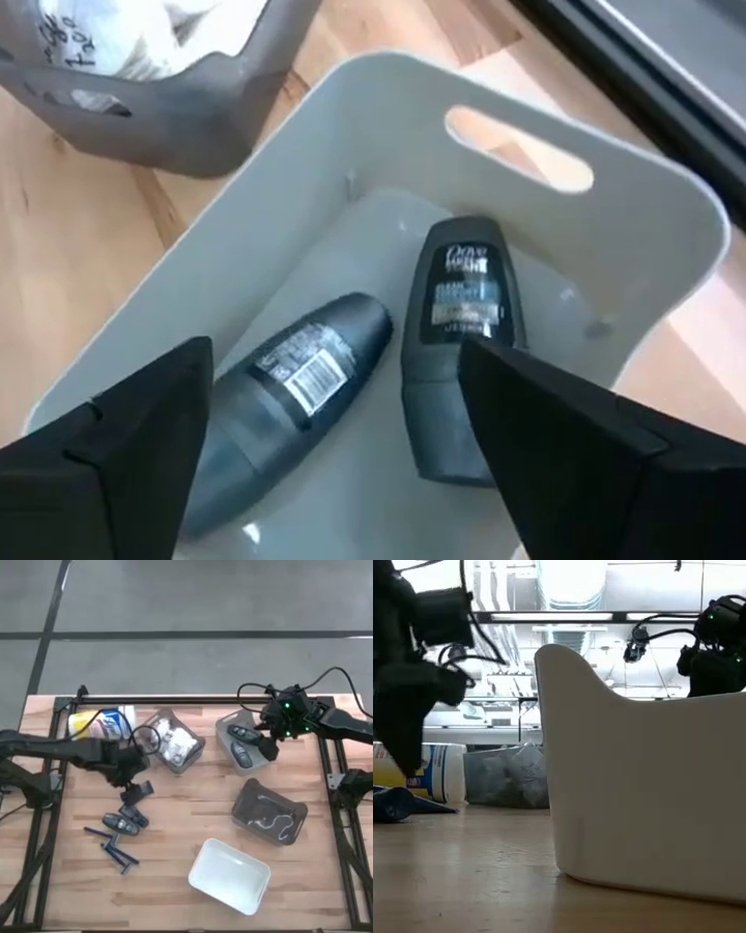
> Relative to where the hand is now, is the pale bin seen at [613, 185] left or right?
Right
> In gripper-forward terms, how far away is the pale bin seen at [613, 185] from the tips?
Approximately 74 mm
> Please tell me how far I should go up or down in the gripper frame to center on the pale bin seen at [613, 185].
25 mm up
